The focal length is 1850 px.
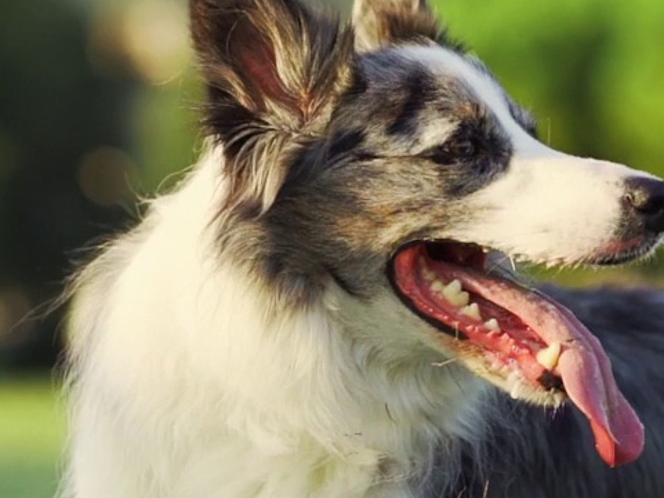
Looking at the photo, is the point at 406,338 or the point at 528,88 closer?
the point at 406,338

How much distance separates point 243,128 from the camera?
4.99m

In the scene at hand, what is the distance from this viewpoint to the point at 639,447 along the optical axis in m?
4.87

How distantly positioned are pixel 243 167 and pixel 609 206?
99 cm

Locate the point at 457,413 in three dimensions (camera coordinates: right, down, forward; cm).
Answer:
(34, 44, 502)

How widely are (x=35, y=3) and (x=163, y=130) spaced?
16.1ft

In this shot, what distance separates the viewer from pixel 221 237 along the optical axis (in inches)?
194

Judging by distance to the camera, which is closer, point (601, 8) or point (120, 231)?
point (120, 231)

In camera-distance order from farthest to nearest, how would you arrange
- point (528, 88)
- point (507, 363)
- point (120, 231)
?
1. point (528, 88)
2. point (120, 231)
3. point (507, 363)

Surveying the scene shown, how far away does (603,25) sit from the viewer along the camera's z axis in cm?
3971

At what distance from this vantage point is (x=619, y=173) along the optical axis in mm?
4752

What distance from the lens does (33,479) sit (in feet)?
38.3

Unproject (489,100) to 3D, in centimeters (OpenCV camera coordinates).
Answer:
(42, -40, 505)

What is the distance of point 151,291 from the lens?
5085 mm

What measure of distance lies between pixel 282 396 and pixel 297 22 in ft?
3.24

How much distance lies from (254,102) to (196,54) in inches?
8.0

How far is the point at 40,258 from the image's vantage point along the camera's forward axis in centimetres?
3995

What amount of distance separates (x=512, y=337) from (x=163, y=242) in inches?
40.9

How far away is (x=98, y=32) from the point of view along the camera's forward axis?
43.9 metres

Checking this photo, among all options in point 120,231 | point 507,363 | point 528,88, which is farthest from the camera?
point 528,88

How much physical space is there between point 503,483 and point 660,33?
3086cm

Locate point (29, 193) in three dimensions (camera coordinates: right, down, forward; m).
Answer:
(-6.68, -1.23, 40.55)

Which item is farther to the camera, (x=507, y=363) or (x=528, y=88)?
(x=528, y=88)
